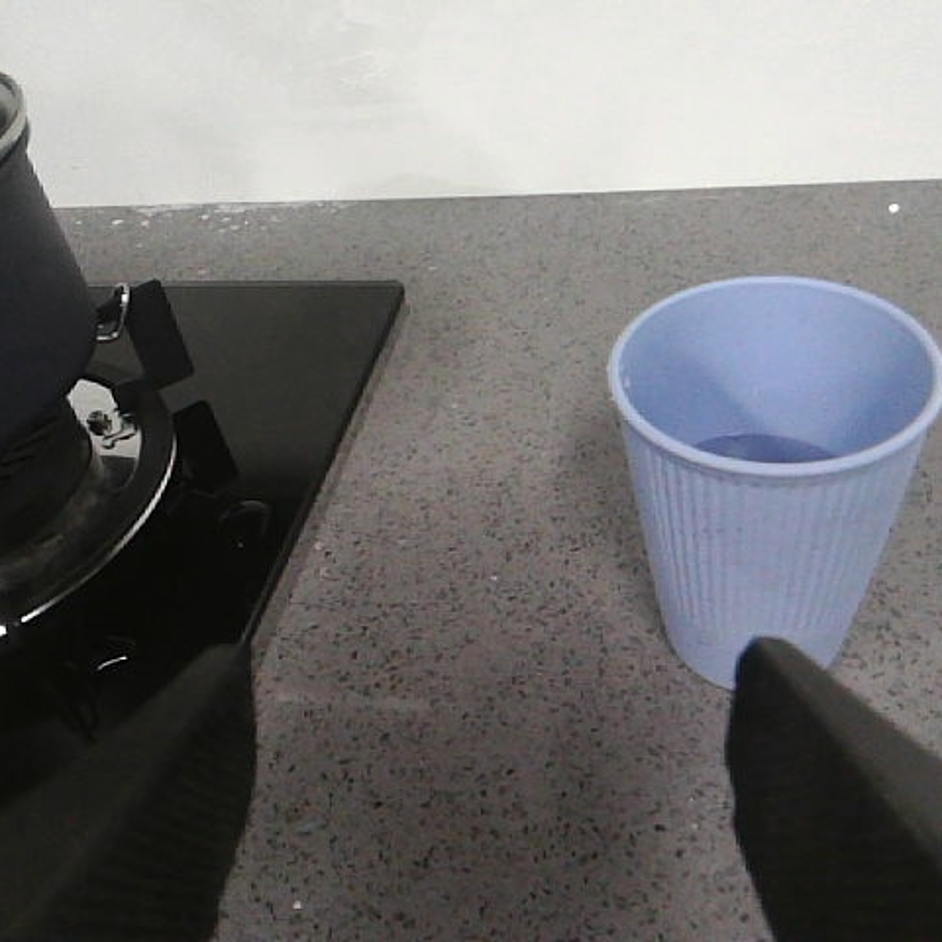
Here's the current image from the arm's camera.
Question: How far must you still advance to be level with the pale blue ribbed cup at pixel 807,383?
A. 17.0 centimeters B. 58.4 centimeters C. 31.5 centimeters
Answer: A

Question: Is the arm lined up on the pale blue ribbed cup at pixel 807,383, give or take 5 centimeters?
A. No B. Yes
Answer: A

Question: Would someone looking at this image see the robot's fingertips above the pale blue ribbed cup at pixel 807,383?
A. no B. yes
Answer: A

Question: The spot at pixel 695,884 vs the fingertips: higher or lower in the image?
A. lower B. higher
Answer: A

